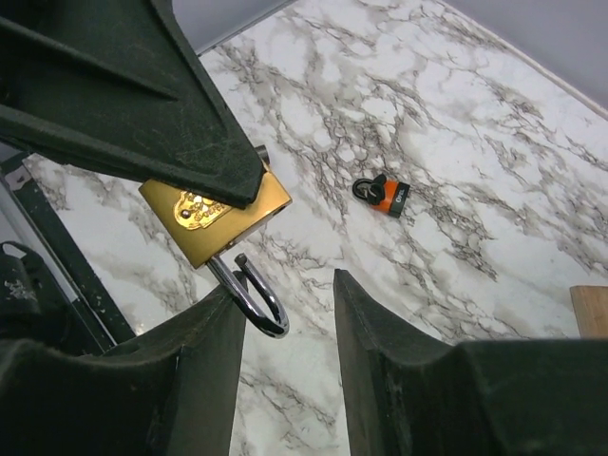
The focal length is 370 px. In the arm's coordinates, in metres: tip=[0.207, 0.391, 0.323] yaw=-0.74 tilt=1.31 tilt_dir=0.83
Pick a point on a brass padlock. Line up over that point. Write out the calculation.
Brass padlock: pixel (205, 227)
Spot straight below the gripper: (299, 359)
Gap right in the image ≈ -0.025 m
Gap up in the image ≈ 0.003 m
Image right, in the arm's axes = (cos(yaw), sin(yaw)) = (cos(-0.74), sin(-0.74)) = (0.738, -0.674)
Image up, in the arm's axes = (-sin(yaw), cos(yaw)) = (0.674, 0.738)
Move = gap right × image right + gap up × image up = -0.025 × (0.738, -0.674) + 0.003 × (0.674, 0.738) = (-0.016, 0.019) m
New position = tip + move = (0.207, 0.391) + (-0.016, 0.019) = (0.191, 0.410) m
Distance to move = √((-0.016)² + 0.019²) = 0.025 m
Lined up to begin with (within 0.02 m)? 0.025 ≥ 0.02, so no
